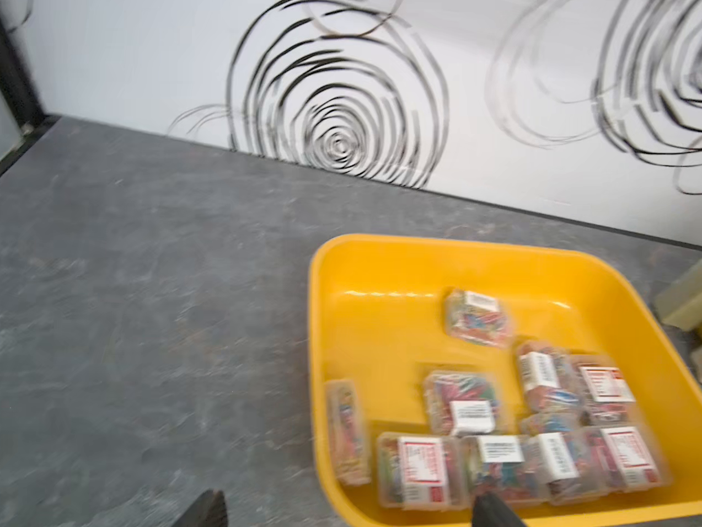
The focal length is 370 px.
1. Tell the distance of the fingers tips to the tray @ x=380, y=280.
Roughly 12.3 inches.
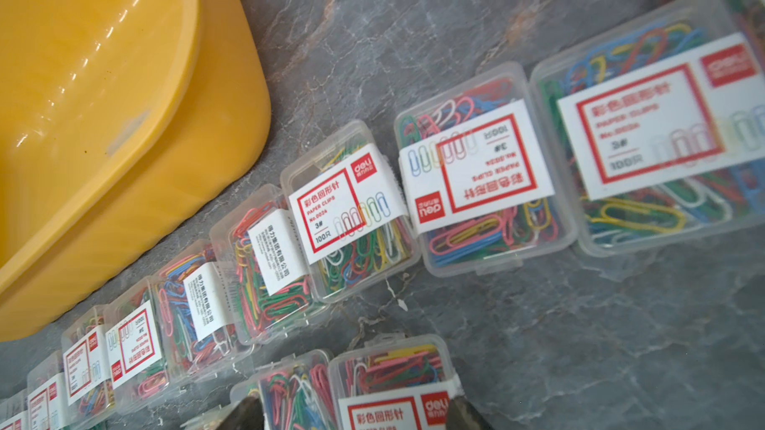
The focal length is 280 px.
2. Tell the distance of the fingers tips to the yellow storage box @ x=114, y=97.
Roughly 12.7 inches.
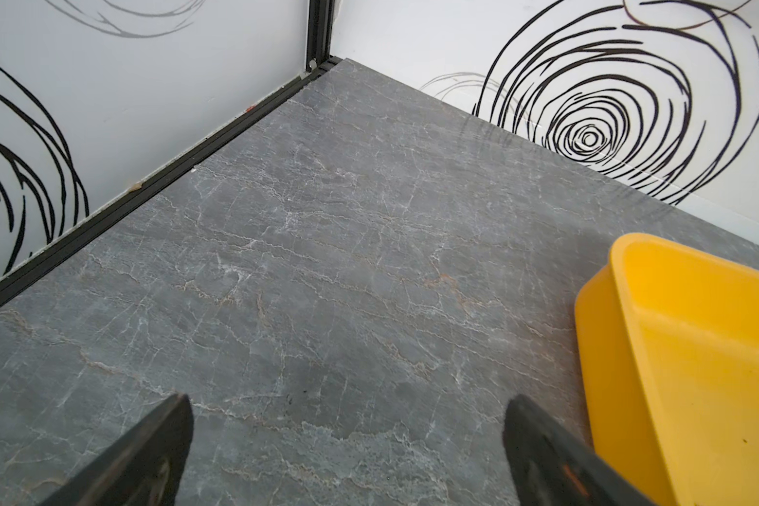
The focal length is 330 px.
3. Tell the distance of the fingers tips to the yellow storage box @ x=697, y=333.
Roughly 14.7 inches.
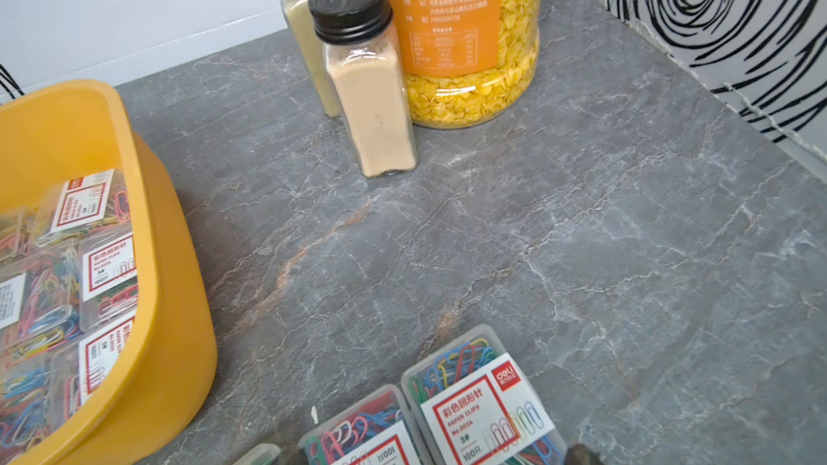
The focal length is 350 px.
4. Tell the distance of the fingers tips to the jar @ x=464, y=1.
Roughly 8.6 inches.
